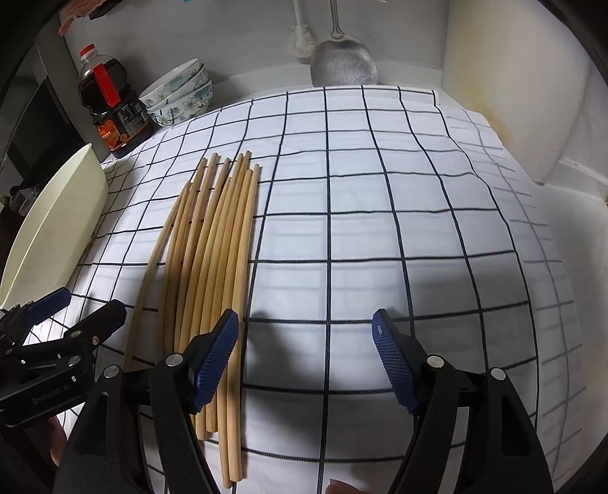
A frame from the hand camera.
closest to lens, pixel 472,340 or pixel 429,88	pixel 472,340
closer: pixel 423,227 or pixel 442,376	pixel 442,376
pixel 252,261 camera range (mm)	152
